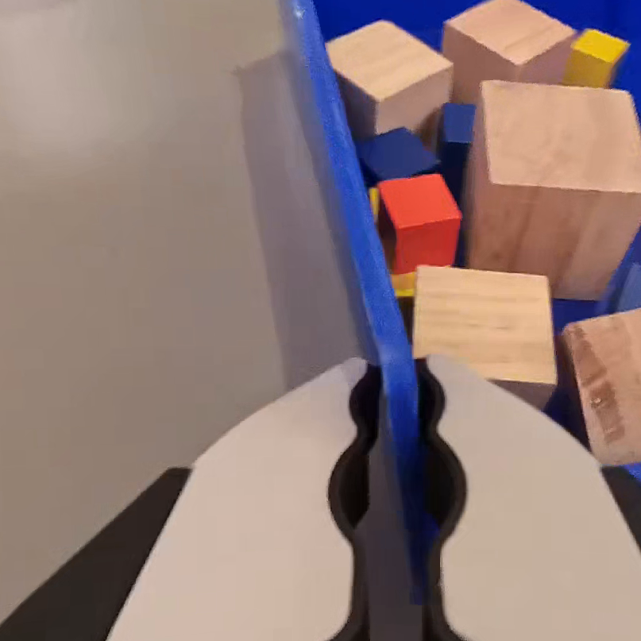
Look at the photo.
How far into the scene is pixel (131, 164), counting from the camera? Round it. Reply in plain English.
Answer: It's 28 cm away.
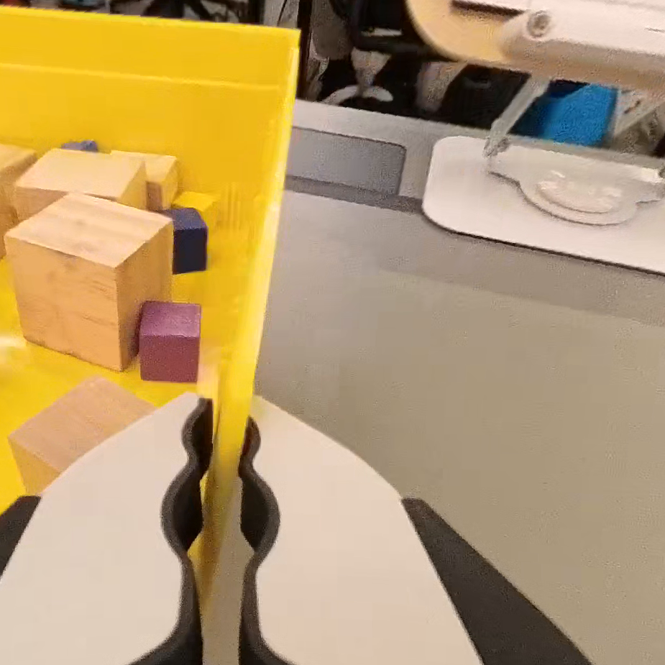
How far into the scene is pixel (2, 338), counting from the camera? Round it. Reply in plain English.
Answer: It's 24 cm away.
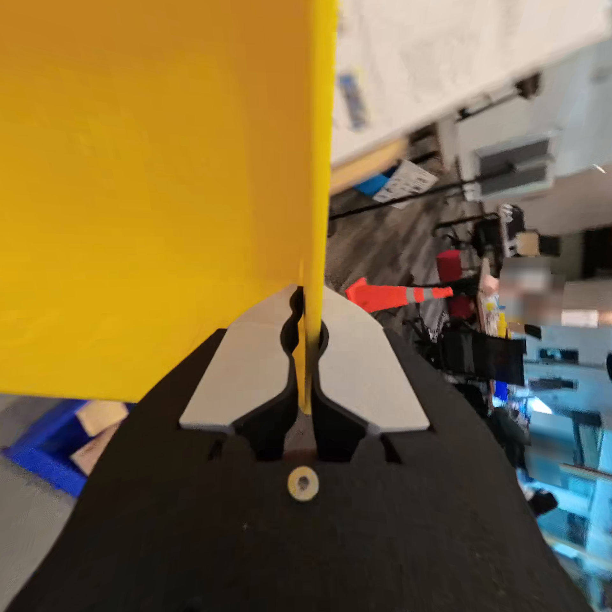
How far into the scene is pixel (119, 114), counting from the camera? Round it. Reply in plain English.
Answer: It's 13 cm away.
